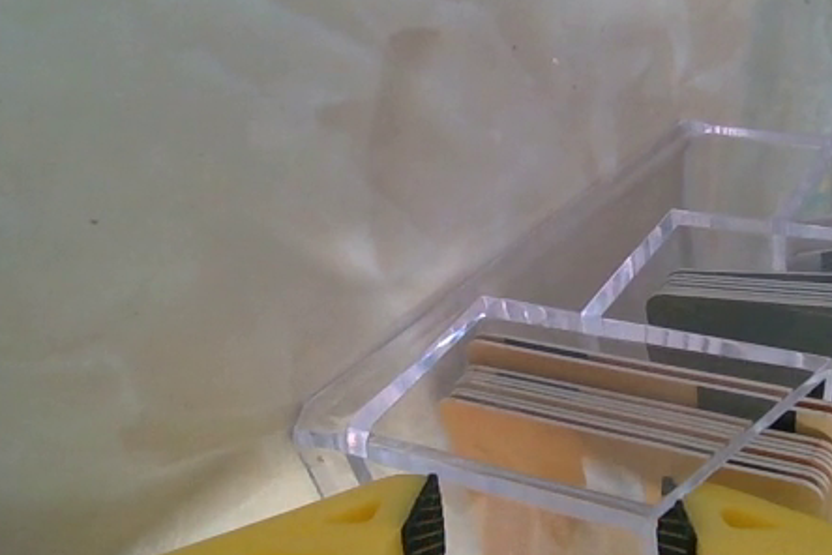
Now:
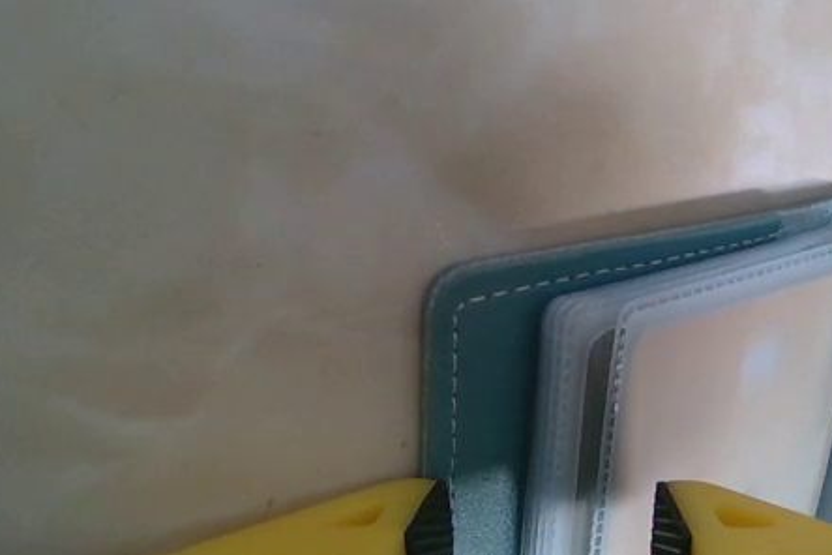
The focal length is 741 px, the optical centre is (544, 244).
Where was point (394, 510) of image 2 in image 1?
on the gripper
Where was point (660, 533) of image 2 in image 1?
on the gripper
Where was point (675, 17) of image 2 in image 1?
out of view
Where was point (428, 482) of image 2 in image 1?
on the gripper
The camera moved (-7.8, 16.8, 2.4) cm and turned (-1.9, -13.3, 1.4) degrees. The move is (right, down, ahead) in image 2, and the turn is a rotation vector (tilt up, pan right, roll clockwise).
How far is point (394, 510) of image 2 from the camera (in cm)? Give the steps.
Same point in image 1: it moves with the camera, so can't triangulate
Depth by eye ≈ 8.0 cm
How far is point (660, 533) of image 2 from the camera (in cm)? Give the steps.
Same point in image 1: it moves with the camera, so can't triangulate
Depth by eye ≈ 9.1 cm
